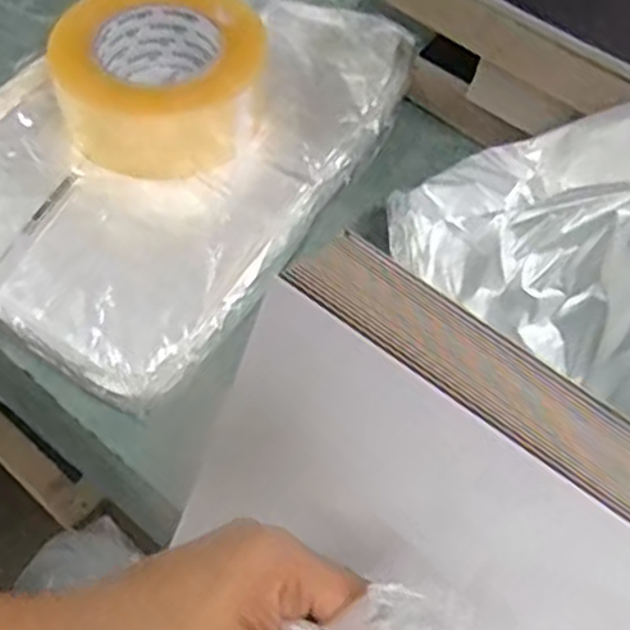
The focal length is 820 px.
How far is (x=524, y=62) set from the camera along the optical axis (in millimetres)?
498

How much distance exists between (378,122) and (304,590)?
36.1 cm

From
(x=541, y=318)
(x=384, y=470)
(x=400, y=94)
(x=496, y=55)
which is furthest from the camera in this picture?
(x=400, y=94)

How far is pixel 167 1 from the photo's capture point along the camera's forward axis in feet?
1.747

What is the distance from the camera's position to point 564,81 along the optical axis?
493 millimetres

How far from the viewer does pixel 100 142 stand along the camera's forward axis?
1.696 ft

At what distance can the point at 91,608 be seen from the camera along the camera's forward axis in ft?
0.829

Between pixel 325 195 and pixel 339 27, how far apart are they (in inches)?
5.54

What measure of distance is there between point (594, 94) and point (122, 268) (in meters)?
0.290

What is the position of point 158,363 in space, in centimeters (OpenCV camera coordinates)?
(-8.4, 2.6, 43.5)

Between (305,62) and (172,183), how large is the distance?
0.140m

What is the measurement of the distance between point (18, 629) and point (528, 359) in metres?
0.193

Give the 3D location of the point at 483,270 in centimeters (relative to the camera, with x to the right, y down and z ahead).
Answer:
(8.9, -2.3, 44.5)

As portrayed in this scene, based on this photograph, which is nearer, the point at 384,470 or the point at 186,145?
the point at 384,470

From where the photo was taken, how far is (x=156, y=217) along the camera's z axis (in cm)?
49.2

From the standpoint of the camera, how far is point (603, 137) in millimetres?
464

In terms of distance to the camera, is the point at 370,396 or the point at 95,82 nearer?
the point at 370,396

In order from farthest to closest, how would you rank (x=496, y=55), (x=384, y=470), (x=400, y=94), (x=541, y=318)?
(x=400, y=94)
(x=496, y=55)
(x=541, y=318)
(x=384, y=470)

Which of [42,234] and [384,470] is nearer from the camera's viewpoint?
[384,470]

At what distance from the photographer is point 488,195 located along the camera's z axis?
1.538 feet

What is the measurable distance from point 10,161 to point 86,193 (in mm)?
54

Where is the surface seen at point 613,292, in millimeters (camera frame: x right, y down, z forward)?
(150, -11, 429)

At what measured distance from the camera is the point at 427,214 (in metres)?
0.459
